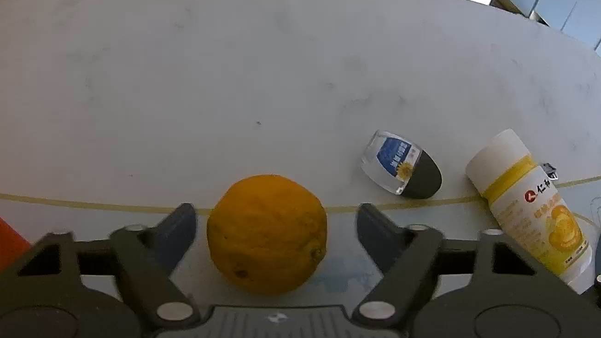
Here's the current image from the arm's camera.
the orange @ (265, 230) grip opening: 4.8 centimetres
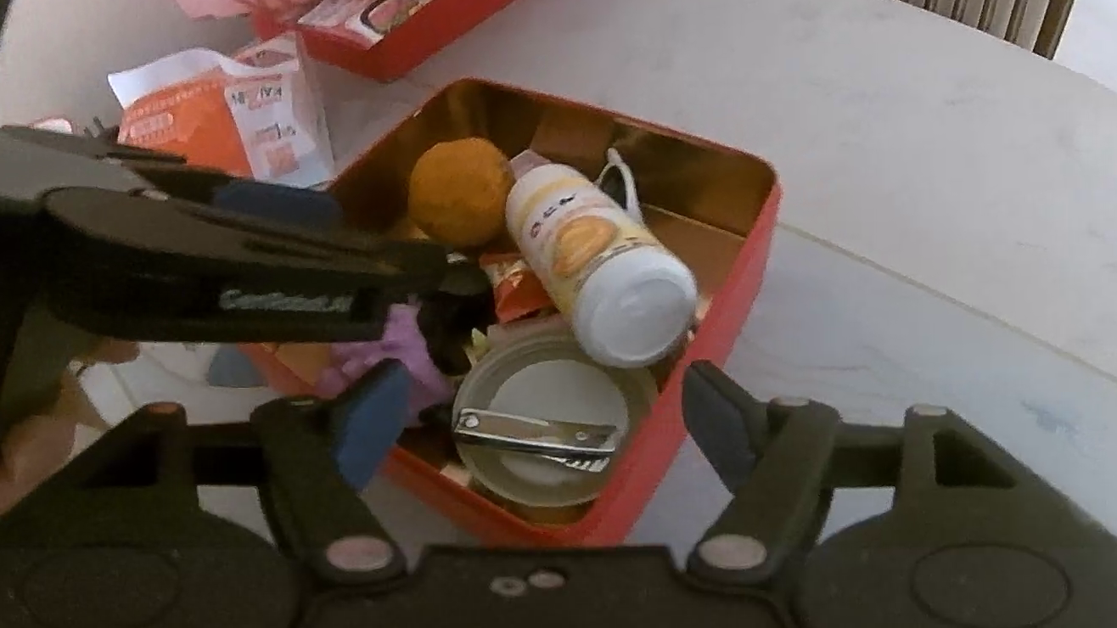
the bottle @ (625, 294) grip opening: 4.2 centimetres
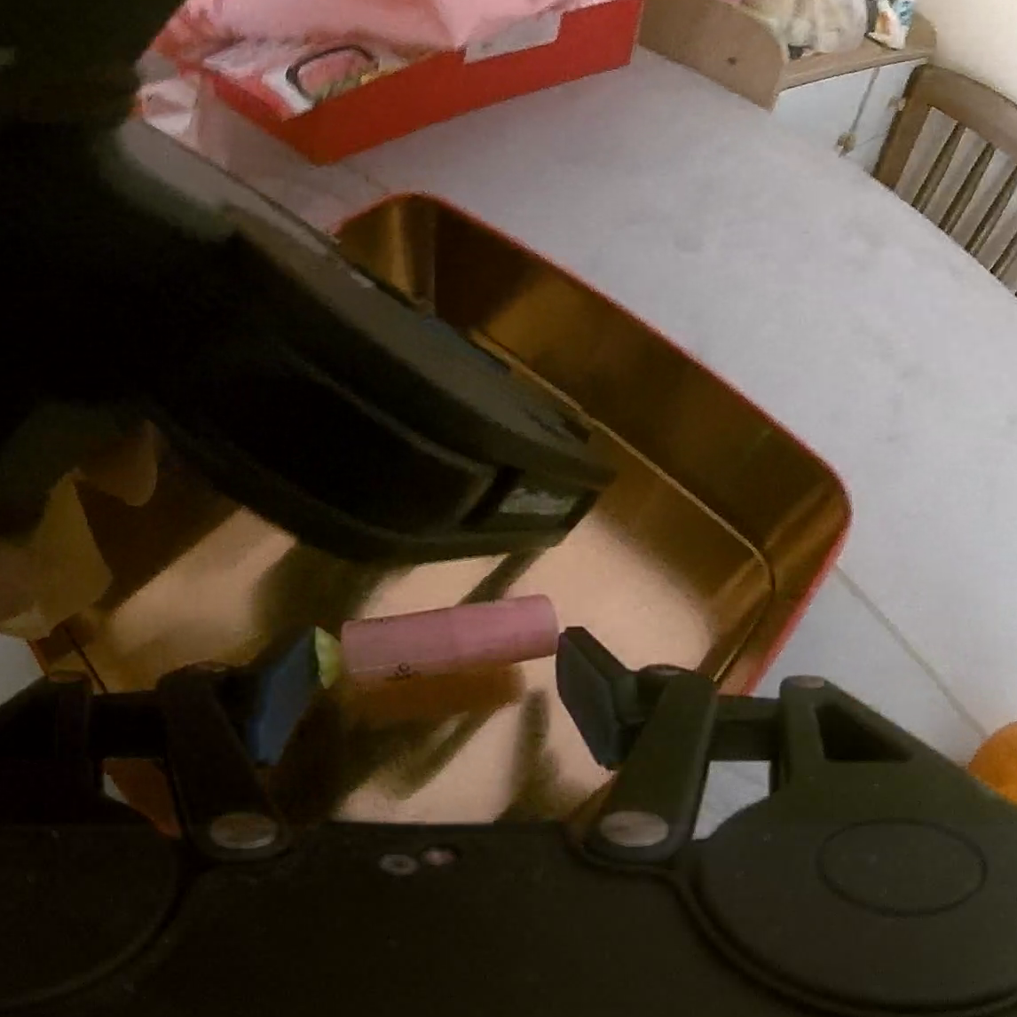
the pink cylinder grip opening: 1.4 centimetres
